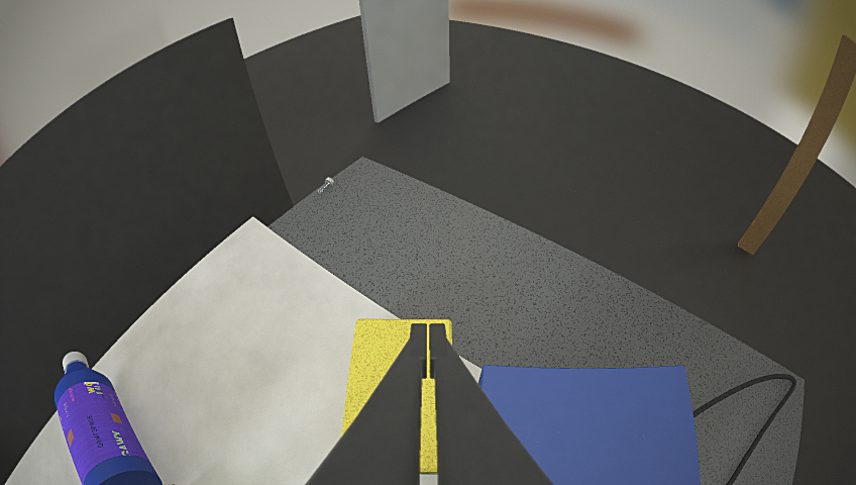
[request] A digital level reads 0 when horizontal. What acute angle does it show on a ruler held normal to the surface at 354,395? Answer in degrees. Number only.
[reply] 90
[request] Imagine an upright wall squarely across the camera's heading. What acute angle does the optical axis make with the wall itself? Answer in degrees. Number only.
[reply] 42
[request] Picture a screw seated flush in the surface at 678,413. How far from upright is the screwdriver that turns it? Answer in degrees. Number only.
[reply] 0
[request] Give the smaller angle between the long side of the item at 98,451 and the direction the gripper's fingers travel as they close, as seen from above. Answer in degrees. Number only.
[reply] 36
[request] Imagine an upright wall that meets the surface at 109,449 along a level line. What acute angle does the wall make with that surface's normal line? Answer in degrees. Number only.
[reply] 45
